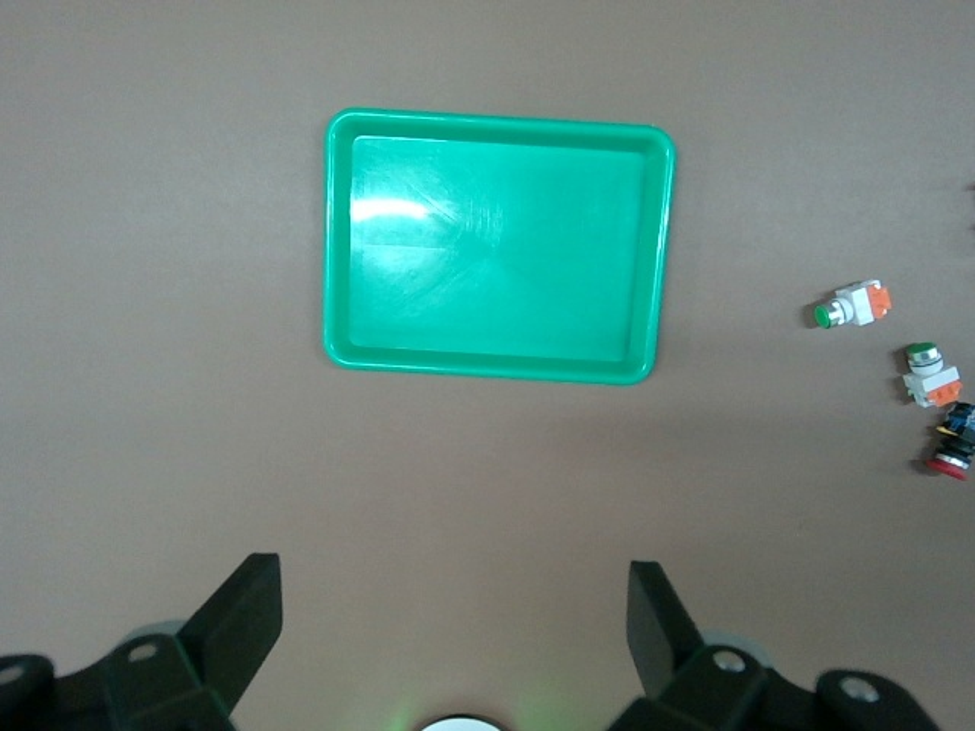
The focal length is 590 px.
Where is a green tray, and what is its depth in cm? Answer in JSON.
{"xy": [495, 244], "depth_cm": 60.3}
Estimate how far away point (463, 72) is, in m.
0.57
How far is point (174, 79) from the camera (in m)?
0.57
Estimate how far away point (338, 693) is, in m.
0.70
